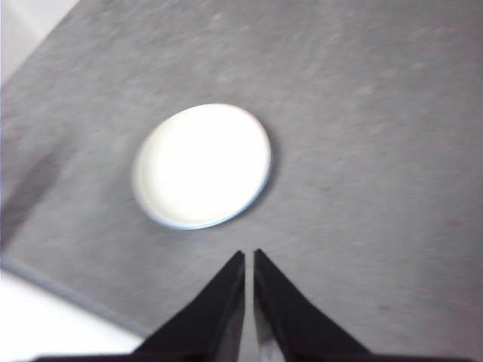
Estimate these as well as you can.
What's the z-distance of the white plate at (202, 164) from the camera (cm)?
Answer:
about 52.7 cm
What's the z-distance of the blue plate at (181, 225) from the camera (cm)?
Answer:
about 47.0 cm
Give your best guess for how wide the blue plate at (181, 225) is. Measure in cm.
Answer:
about 23.1 cm
